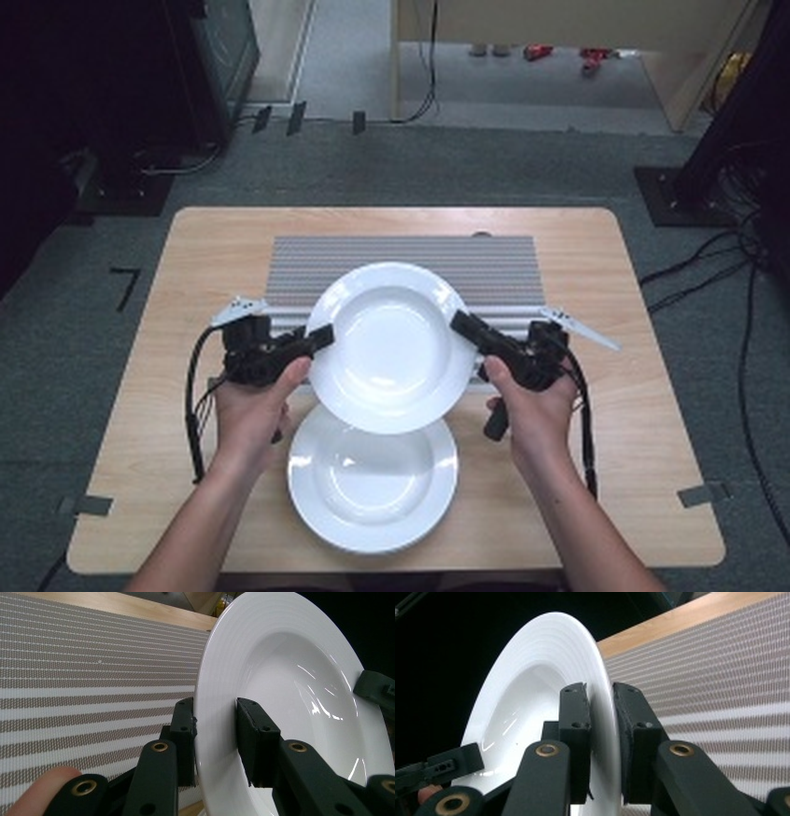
Question: Camera-to-spot at pixel (613, 628) range?
[a] 102 centimetres
[b] 151 centimetres
[c] 68 centimetres
Answer: b

Question: Estimate, in the real 3D scene, the distance from the spot at pixel (617, 743) to the plate at (530, 696).
[a] 13 centimetres
[b] 25 centimetres
Answer: a

Question: At what distance from the camera does the spot at pixel (536, 765) appear?
[a] 12 centimetres
[b] 6 centimetres
Answer: b

Question: ok so the plate at (530, 696) and the spot at pixel (625, 670), which one is further away from the camera in this shot
[a] the spot at pixel (625, 670)
[b] the plate at (530, 696)
Answer: a

Question: Answer this for the image: the spot at pixel (776, 653) closer to the camera than the spot at pixel (482, 604)?
[a] Yes
[b] No
Answer: a

Question: is the spot at pixel (617, 743) behind the spot at pixel (693, 654) depth-wise
[a] Yes
[b] No
Answer: b

Question: What's the distance between the spot at pixel (482, 604) and the spot at pixel (613, 628)?
[a] 219 centimetres
[b] 122 centimetres
[c] 68 centimetres
[d] 393 centimetres
Answer: c

